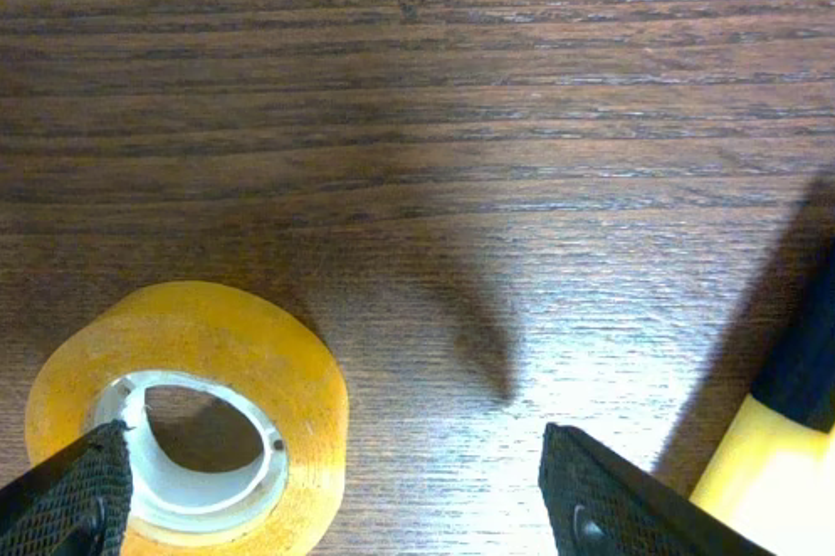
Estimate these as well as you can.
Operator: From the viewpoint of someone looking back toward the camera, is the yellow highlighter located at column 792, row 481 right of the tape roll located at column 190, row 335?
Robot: no
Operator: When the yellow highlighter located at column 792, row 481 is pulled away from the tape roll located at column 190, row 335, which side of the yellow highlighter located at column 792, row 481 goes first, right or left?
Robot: right
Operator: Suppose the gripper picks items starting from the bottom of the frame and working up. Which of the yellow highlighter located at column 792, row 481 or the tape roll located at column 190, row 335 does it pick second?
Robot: the tape roll
